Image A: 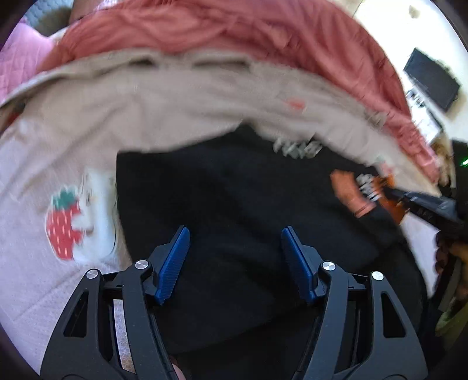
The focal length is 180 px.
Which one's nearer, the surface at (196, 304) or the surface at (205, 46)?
The surface at (196, 304)

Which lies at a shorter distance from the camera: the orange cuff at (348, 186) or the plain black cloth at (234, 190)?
The plain black cloth

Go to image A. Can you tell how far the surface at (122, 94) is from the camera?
205 mm

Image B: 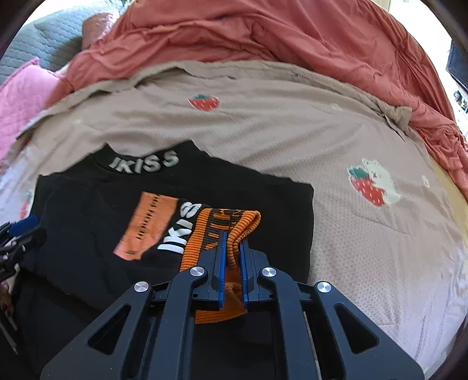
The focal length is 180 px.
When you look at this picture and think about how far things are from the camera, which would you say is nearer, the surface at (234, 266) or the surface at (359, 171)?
The surface at (234, 266)

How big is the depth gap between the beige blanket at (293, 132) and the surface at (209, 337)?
146 mm

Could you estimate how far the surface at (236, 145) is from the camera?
230 mm

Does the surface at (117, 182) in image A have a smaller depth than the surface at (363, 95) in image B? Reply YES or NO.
YES

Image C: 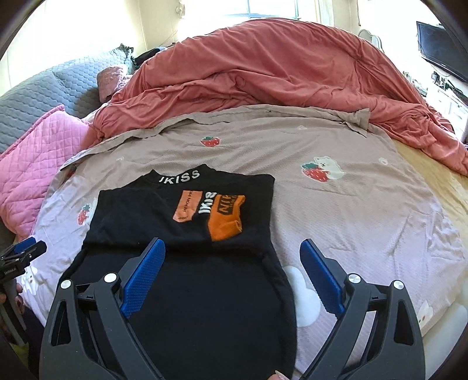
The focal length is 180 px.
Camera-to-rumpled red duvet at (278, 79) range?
537 mm

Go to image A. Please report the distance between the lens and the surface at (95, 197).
123 mm

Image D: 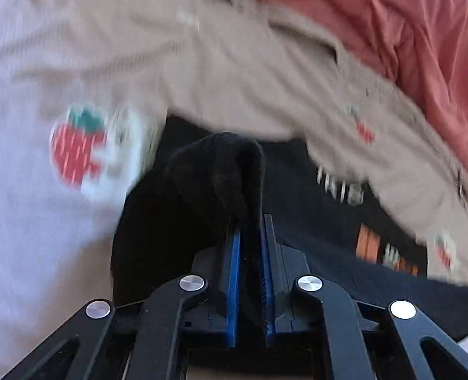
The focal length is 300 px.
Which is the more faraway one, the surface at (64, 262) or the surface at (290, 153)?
The surface at (290, 153)

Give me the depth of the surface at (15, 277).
146 mm

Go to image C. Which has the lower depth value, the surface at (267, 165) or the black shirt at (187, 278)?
The black shirt at (187, 278)

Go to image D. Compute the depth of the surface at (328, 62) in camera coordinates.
479 mm

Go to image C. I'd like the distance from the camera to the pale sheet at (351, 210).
272 mm

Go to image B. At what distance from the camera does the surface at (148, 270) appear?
123 mm

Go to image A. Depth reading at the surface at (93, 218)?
114 mm

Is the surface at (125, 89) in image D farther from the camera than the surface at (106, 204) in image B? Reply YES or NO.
YES

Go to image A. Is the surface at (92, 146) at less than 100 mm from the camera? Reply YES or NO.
NO

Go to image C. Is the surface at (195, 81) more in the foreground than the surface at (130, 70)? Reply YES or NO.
YES

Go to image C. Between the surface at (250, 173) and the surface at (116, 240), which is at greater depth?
The surface at (250, 173)

